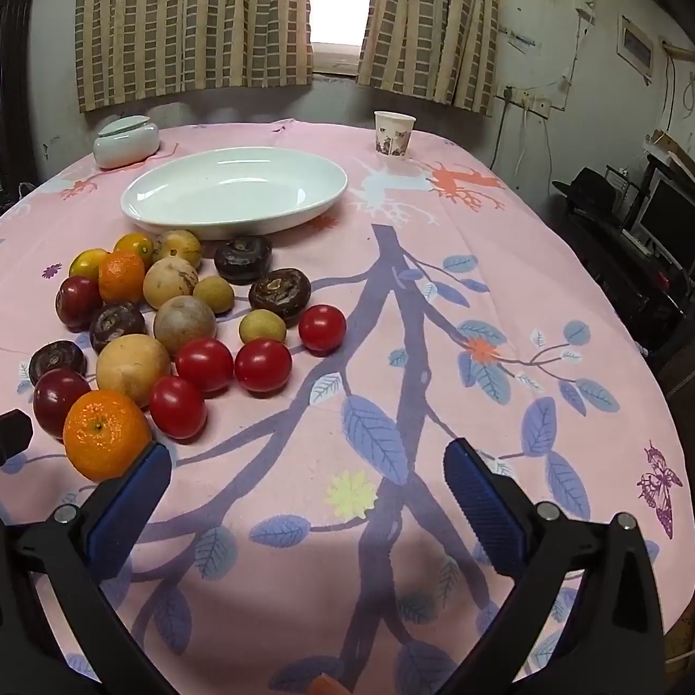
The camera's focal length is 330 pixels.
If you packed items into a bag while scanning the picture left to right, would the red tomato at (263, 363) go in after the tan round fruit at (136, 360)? Yes
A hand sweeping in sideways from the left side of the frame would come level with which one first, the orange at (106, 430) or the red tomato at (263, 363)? The orange
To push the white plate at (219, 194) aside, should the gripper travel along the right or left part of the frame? Left
